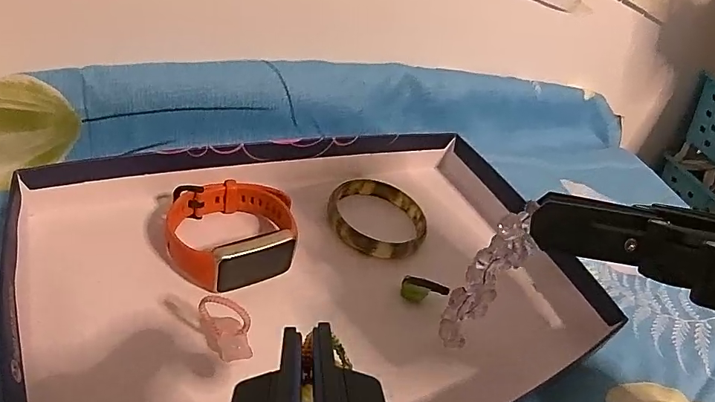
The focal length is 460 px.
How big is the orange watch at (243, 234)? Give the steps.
Real size ~ 6.6 cm
Opposite edges: (166, 243), (295, 228)
Size in pixels = sqrt((295 - 166)**2 + (243 - 228)**2) = 130 px
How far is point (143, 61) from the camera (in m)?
0.284
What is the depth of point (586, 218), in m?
0.141
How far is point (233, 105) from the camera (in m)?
0.309
